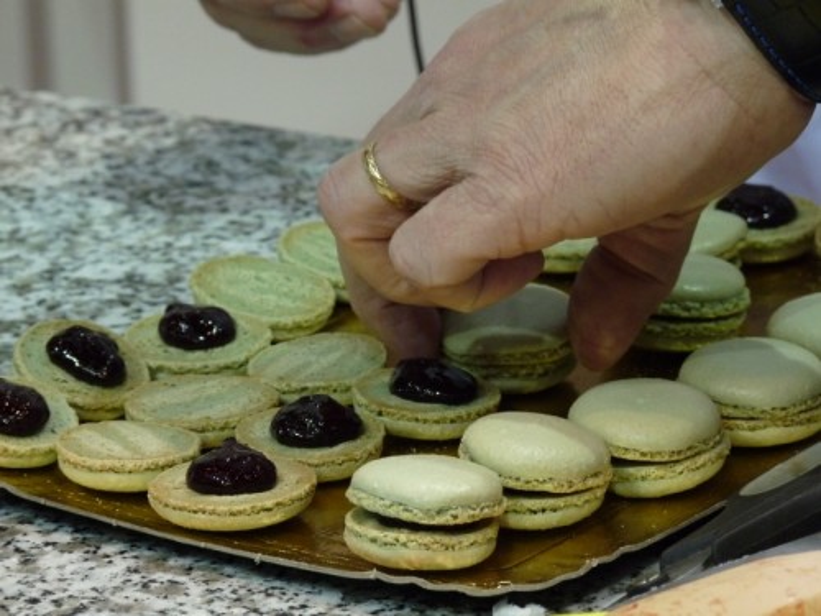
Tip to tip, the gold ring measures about 2.0 cm.
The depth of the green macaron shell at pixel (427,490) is 68.2 cm.
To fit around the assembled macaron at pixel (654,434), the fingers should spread 4.5 cm.
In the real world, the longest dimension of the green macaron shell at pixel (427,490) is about 4.0 cm.
